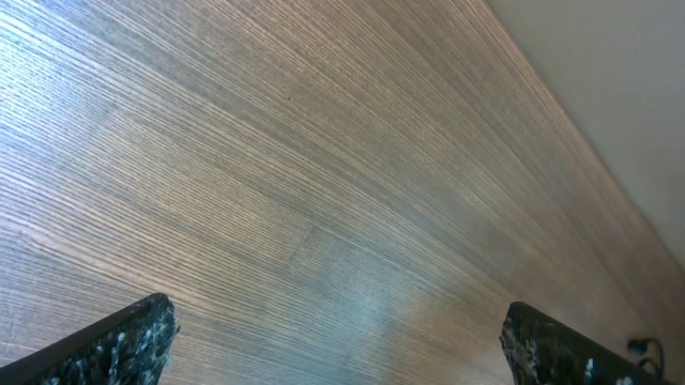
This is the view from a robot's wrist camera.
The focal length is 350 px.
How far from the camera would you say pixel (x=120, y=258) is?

23 cm

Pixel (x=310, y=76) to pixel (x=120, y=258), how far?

19 cm

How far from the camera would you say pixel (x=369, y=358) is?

34 cm

